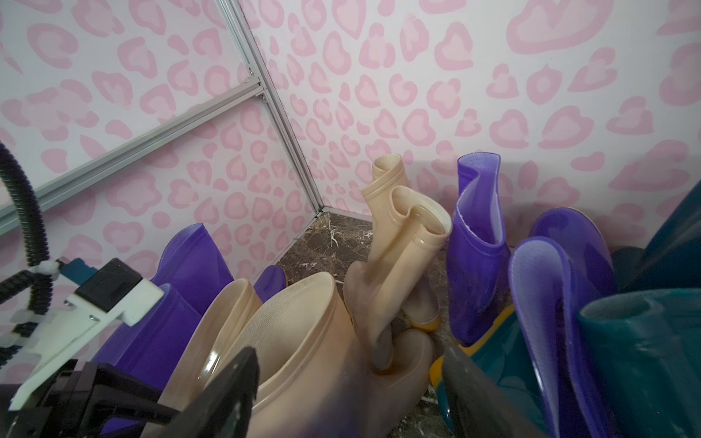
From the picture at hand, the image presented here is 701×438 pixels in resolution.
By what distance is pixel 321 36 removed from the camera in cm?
49.9

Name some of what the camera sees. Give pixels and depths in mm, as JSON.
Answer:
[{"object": "beige boot", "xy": [314, 341], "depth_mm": 218}]

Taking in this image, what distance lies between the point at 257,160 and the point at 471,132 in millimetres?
539

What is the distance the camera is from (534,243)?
0.509 feet

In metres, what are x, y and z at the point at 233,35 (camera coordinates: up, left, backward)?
(0.408, 0.272, -0.581)

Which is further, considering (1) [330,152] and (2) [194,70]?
(1) [330,152]

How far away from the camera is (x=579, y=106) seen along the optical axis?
0.34m

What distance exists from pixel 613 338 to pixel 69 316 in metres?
0.33

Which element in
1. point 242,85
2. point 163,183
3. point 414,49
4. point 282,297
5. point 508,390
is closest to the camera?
point 282,297

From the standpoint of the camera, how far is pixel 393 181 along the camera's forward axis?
36.1 centimetres

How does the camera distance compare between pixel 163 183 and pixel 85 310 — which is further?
pixel 163 183

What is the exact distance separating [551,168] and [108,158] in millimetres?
765

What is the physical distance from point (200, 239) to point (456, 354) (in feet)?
1.45

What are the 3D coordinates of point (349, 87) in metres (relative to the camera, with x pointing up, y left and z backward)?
(0.269, -0.005, -0.532)

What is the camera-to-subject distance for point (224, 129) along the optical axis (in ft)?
2.01

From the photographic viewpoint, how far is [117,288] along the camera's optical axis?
0.18 m

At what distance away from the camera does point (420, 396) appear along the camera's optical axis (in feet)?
1.24

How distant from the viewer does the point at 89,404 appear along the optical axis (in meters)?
0.16
